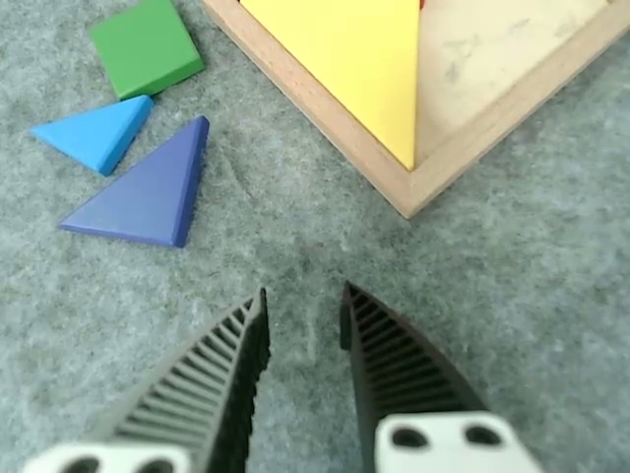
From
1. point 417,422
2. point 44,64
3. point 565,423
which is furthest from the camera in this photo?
point 44,64

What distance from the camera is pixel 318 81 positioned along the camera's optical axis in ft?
0.506

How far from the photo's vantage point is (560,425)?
129 millimetres

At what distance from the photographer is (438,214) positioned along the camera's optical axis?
5.79 inches

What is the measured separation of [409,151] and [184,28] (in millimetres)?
98

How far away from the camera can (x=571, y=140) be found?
14.8cm

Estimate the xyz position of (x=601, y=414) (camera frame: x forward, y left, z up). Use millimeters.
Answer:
(128, -83, -50)

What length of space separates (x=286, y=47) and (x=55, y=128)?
0.294 feet

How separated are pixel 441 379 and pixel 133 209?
0.369 ft

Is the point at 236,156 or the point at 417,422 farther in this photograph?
the point at 236,156

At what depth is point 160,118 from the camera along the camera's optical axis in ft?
0.551

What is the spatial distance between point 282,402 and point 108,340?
62 mm

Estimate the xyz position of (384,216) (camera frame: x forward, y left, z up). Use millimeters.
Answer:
(149, -23, 8)

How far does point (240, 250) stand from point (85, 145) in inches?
2.69

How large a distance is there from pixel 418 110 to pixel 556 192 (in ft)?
0.171

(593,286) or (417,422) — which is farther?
(593,286)

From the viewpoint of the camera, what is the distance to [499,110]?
144mm

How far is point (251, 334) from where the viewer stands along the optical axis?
108 mm

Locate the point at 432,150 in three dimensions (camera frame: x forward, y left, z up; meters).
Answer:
(0.150, -0.040, 0.030)

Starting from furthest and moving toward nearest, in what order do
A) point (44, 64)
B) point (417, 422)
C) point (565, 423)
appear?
1. point (44, 64)
2. point (565, 423)
3. point (417, 422)

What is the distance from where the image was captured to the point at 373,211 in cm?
15.0

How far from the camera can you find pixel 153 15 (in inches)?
6.76
